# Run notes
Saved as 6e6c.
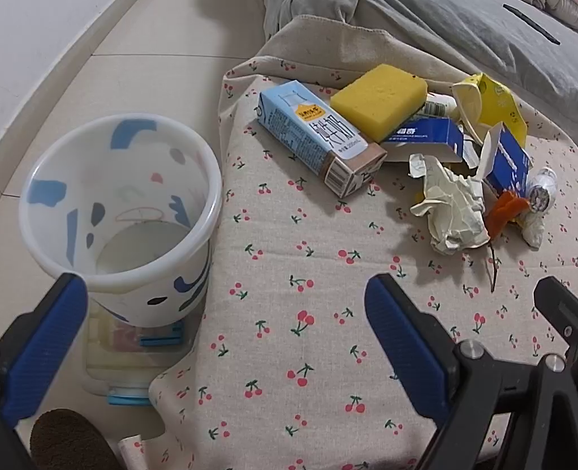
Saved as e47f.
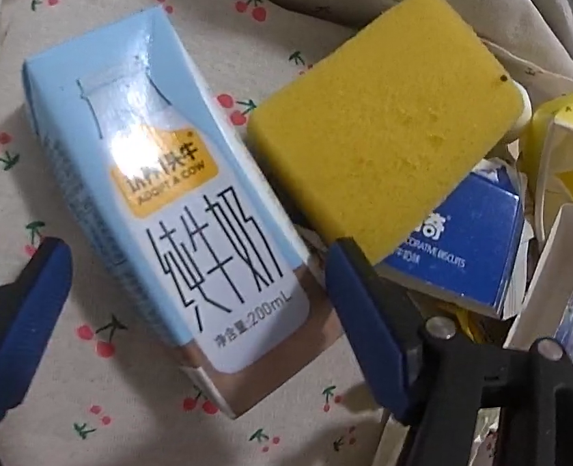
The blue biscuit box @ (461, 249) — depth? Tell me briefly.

Depth: 15.2 centimeters.

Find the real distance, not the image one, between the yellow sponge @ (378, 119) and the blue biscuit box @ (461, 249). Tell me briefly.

I get 6.6 centimeters.

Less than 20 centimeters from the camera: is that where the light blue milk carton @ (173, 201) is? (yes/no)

yes

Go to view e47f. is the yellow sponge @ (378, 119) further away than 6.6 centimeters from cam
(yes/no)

yes

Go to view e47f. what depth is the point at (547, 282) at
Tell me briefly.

Maybe 17.9 centimeters.

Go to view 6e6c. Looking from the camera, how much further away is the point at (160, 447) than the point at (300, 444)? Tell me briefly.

Around 6.8 centimeters deeper.

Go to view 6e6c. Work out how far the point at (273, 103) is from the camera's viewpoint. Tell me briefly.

It's roughly 29.0 centimeters from the lens.

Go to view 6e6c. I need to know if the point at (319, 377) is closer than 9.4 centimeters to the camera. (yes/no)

no

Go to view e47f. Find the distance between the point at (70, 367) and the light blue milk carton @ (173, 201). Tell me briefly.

About 7.0 centimeters, straight-line.

